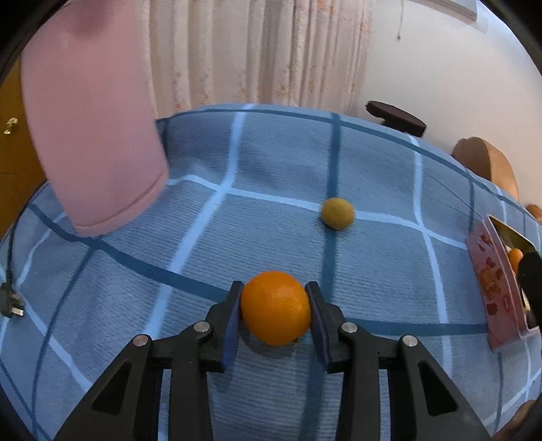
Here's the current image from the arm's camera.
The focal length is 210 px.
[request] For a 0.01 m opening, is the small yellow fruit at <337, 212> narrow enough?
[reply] no
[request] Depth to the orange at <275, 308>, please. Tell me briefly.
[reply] About 0.091 m.
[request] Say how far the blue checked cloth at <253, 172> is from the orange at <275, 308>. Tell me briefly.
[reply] 0.149 m
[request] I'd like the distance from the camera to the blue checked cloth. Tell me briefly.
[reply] 0.203 m.
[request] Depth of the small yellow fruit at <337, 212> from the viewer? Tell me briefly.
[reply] Roughly 0.159 m.
